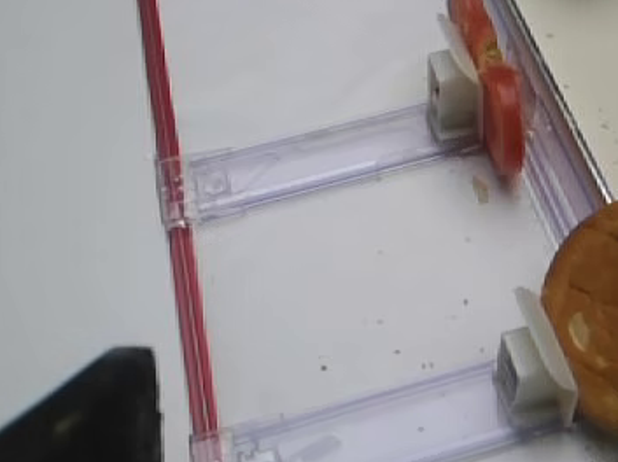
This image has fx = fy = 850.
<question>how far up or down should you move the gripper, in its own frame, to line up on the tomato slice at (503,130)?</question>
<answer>It's 3.1 cm down in the gripper's frame.</answer>
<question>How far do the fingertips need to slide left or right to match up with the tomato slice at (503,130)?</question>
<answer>Roughly 4.8 cm right.</answer>
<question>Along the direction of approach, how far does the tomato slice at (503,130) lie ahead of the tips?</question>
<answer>23.6 cm ahead.</answer>
